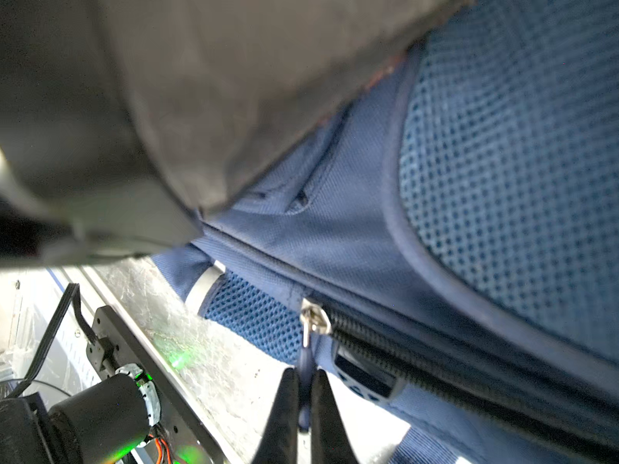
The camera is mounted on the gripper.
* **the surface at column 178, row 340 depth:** 23.2 cm.
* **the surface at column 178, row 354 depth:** 23.4 cm.
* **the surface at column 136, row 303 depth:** 25.9 cm.
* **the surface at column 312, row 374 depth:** 8.9 cm.
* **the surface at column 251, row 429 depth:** 20.0 cm.
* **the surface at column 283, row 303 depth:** 11.7 cm.
